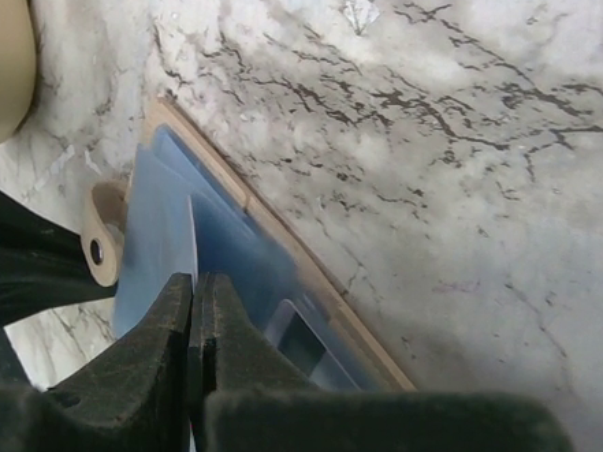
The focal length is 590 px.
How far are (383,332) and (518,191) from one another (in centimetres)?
4.7

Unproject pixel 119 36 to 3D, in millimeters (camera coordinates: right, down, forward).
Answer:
(-70, -73, 220)

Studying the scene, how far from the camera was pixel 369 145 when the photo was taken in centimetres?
13.9

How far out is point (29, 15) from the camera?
27.7cm

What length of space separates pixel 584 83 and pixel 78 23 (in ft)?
0.69

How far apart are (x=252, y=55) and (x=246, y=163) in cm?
3.1

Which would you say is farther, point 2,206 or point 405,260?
point 2,206

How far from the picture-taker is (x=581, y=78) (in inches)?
4.13

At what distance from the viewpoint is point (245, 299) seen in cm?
16.6

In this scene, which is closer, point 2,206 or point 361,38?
point 361,38

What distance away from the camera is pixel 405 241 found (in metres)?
0.14

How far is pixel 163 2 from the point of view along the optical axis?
0.19m

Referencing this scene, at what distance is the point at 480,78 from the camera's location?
0.12 m

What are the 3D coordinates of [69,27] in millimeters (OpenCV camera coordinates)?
(-104, -89, 253)

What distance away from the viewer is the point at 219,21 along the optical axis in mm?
173

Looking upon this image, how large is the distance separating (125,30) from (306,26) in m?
0.10

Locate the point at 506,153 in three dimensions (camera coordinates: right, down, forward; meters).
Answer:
(0.038, -0.014, 0.116)

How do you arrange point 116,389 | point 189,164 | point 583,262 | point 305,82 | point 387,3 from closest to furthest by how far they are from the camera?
point 116,389, point 583,262, point 387,3, point 305,82, point 189,164

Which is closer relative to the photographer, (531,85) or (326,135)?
(531,85)

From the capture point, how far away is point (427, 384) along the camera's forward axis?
0.14 metres

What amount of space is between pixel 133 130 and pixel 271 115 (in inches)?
3.16

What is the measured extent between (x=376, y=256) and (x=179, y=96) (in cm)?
9.3

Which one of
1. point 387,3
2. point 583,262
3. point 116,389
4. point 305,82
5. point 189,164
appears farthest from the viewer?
point 189,164
